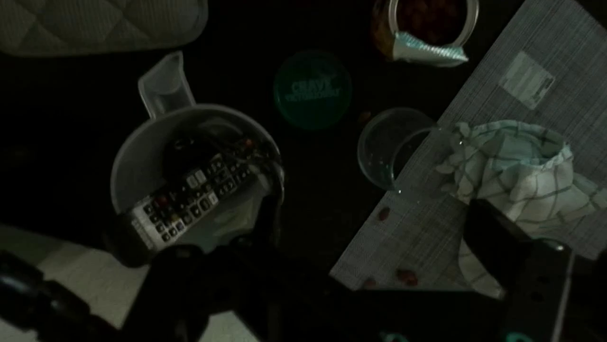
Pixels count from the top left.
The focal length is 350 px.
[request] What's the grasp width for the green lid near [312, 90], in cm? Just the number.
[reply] 8.6
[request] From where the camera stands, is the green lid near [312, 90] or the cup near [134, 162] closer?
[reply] cup
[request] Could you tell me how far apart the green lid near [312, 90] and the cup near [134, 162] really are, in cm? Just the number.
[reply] 19.0
